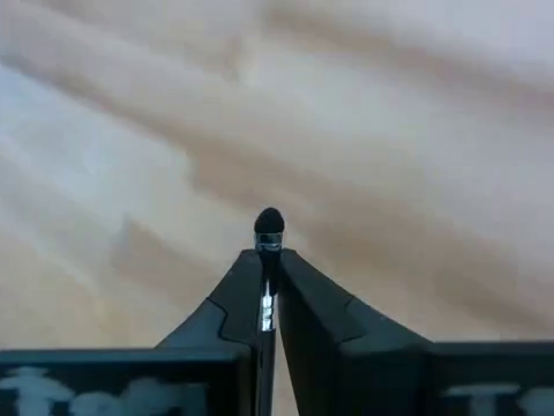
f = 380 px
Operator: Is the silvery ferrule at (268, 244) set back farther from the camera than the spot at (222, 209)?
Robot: No.
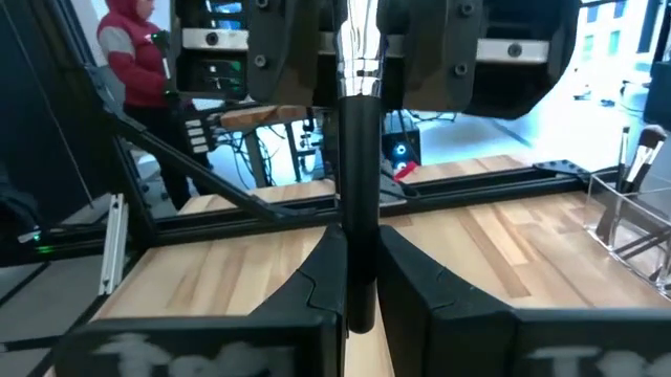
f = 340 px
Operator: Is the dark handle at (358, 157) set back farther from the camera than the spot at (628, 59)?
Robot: No.
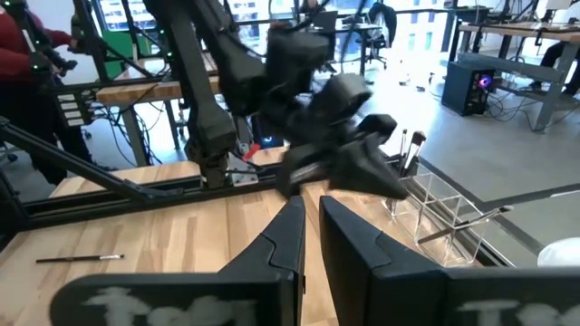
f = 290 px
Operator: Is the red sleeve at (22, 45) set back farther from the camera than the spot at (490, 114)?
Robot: No.
